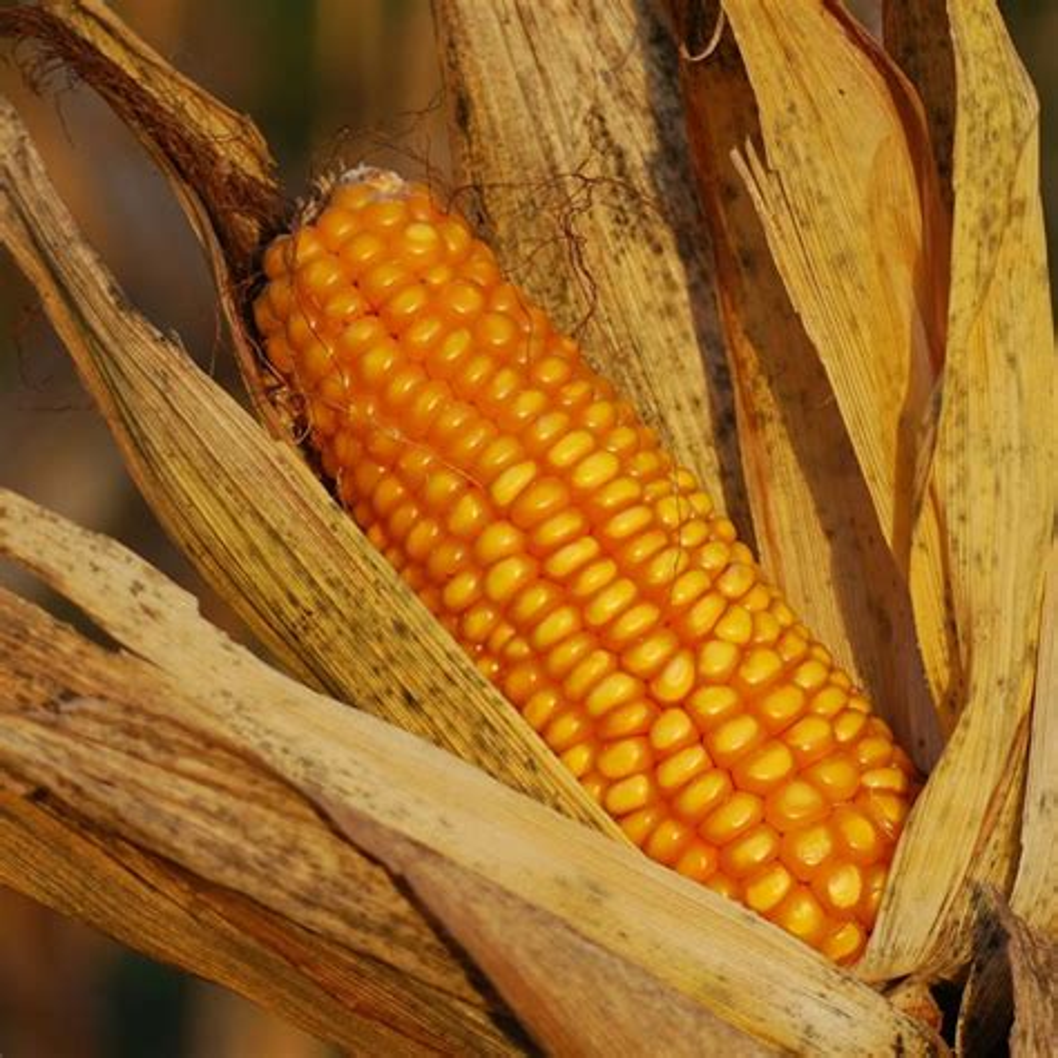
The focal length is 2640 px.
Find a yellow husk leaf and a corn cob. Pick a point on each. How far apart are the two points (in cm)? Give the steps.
Yellow husk leaf: pixel (800, 425), depth ≈ 46.7 cm
Corn cob: pixel (583, 565), depth ≈ 43.1 cm
Difference across the image ≈ 4.6 cm
Depth difference = 46.7 − 43.1 = 3.6 cm
Straight-line distance = √(difference across the image² + depth difference²) = √(4.6² + 3.6²) = 5.8 cm
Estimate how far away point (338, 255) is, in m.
0.441
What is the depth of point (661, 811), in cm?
42.5
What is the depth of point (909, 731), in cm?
45.2
